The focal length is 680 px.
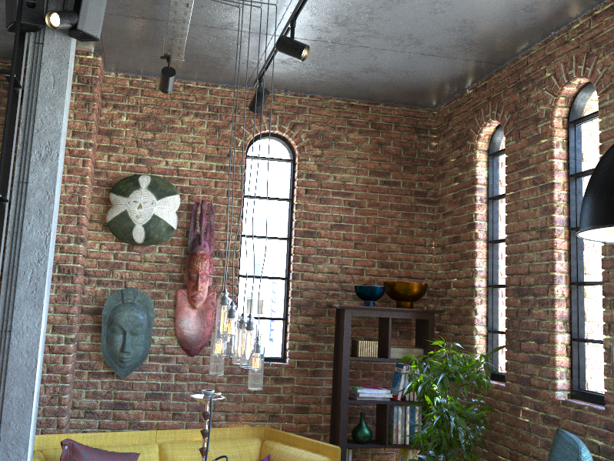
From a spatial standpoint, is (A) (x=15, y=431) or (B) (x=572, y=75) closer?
(A) (x=15, y=431)

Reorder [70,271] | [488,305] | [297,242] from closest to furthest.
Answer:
[70,271] → [488,305] → [297,242]

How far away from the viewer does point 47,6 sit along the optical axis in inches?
136

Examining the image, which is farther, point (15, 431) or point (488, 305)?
point (488, 305)

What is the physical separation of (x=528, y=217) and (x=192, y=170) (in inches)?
95.1

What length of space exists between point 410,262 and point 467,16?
2.17 m

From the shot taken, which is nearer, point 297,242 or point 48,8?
point 48,8

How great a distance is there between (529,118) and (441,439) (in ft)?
6.56

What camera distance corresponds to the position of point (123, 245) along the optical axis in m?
4.91

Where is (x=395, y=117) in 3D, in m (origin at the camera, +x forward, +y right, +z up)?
(5.53, 0.72, 0.92)

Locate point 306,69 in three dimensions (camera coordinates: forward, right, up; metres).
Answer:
(4.82, 0.00, 1.16)

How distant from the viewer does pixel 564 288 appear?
12.9ft

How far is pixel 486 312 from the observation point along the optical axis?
189 inches

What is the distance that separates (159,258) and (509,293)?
2.44 meters

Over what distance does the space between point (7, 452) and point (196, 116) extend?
2775mm

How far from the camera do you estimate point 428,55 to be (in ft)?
14.7

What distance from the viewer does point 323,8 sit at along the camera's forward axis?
3807 mm

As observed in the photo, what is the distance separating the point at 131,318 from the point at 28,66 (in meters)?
2.01

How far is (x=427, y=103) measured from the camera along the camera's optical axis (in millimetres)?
5523

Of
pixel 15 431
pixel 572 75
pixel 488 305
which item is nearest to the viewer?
pixel 15 431

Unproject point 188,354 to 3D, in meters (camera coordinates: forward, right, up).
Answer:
(4.94, -0.86, -0.90)

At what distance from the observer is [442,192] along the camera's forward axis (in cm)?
540

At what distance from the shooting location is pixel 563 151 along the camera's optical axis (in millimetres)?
4029
